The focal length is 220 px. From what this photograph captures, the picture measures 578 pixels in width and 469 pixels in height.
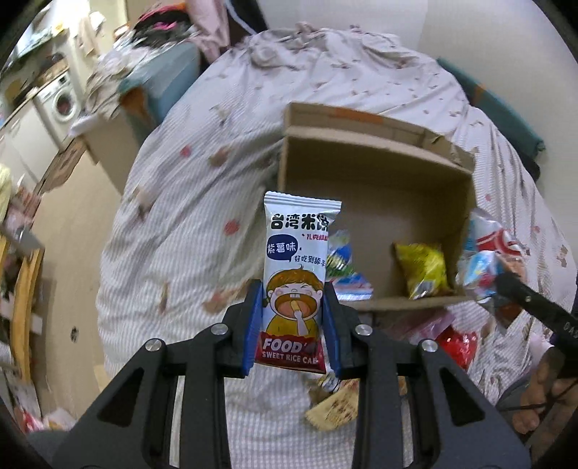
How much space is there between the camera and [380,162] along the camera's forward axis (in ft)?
0.863

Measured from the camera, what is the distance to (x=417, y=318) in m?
0.264

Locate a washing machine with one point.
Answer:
(61, 101)

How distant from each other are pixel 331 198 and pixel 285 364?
0.852ft

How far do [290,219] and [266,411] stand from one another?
0.234m

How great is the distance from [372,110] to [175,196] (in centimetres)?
55.6

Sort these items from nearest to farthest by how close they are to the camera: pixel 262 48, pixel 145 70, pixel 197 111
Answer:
pixel 145 70
pixel 197 111
pixel 262 48

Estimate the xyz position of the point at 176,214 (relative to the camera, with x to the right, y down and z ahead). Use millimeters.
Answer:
(-183, -27, 324)

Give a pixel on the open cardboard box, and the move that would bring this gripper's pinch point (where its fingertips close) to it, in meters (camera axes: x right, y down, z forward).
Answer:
(379,144), offset (0.107, -0.138, 0.106)

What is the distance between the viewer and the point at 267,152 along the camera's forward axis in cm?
40.9

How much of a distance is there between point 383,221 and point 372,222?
1.8cm

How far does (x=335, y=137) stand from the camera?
237 mm

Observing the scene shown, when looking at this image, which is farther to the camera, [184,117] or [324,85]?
[324,85]

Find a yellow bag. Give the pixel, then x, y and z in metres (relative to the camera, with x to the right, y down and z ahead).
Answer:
(423, 269), at (0.181, 0.051, 0.262)

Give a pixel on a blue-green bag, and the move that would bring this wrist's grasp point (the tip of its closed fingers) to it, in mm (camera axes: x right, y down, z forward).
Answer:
(343, 260), offset (63, -1, 125)

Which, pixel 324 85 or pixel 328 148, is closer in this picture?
pixel 328 148

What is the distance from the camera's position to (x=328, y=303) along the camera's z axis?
0.097m

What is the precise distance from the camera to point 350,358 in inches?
2.62

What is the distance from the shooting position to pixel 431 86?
68.5 centimetres

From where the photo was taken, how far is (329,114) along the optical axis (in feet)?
1.219

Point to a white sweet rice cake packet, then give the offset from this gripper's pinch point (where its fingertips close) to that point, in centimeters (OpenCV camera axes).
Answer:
(296, 260), offset (0.4, -2.0, -2.0)

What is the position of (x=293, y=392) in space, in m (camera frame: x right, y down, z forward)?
(0.004, 0.191, 0.214)
